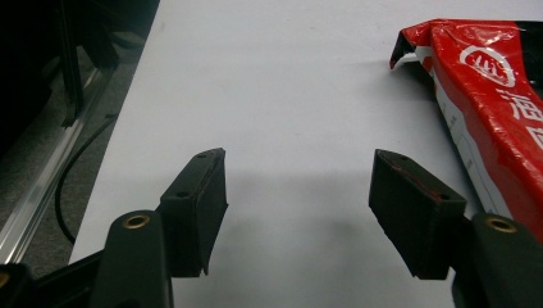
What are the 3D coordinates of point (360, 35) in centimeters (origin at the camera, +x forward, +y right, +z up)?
(19.6, 6.3, 8.4)

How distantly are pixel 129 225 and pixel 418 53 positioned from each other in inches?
5.87

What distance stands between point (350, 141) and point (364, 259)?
0.192 feet

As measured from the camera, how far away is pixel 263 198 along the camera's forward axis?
4.97 inches

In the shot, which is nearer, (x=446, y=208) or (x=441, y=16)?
(x=446, y=208)

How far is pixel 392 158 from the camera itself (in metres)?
0.084

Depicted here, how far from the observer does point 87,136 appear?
3.256 feet

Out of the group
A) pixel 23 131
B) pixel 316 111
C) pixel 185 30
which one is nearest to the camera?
pixel 316 111

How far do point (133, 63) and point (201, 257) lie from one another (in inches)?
52.93

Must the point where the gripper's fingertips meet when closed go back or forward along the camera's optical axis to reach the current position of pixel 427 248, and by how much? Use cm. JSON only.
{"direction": "back", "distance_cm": 4.7}

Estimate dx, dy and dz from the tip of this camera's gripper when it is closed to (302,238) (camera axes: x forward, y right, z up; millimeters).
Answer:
(2, 3, -27)

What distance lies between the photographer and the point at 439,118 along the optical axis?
15.0cm

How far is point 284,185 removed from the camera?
130 millimetres

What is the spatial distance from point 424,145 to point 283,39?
11.8 cm

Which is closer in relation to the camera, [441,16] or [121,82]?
[441,16]

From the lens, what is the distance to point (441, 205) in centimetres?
6.3

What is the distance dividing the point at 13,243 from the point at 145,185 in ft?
3.182

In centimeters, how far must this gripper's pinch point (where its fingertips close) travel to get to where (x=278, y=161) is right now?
2.5

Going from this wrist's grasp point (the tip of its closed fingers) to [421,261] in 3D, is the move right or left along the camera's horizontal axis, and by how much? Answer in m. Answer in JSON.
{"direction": "right", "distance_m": 0.028}

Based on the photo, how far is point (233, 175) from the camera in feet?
0.439

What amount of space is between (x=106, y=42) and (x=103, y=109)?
0.281 metres

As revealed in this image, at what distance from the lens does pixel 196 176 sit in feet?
0.262

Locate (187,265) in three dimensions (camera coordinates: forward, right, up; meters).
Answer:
(0.072, -0.022, -0.029)

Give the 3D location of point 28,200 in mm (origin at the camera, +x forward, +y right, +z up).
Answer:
(862, -760, -145)

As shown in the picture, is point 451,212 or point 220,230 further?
point 220,230

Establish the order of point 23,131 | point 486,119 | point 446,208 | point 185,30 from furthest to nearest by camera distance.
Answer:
point 23,131
point 185,30
point 486,119
point 446,208

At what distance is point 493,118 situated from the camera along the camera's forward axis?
0.348 feet
